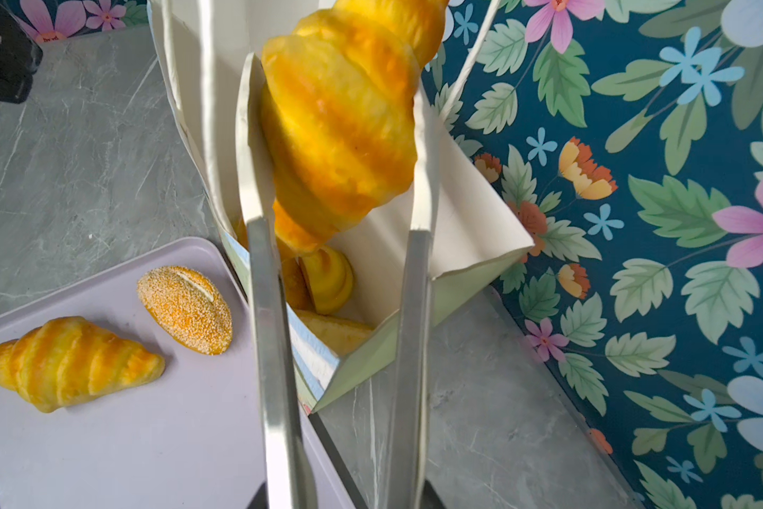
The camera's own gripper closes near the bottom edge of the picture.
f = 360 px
Q1. Is the lilac tray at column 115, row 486 left or right of the gripper, and by how much?
A1. Best guess: 20.6 cm to the left.

Q2. Along the gripper's pointing direction, would the lilac tray lie beyond a 7.5 cm advance? (Y/N)
A2. Y

Q3. From the camera, how far is the ridged croissant at column 341, row 69?
A3. Estimated at 11.6 cm.

Q4. how do i move the hand so it points straight at the ridged croissant at column 341, row 69, left/right and up/down
A4. 0.2 cm to the right and 9.6 cm up, roughly.

